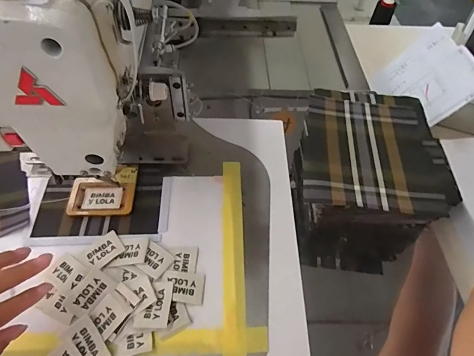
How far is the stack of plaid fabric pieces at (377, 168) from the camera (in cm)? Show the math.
Endpoints: (293, 179), (455, 179)
Physical size ≈ 21.0 cm
Size in the image = 455 − 293 = 162 px
Focal length ≈ 340 px
Distance = focal length × physical size / size in the image = 340 × 21.0 / 162 = 44.1 cm
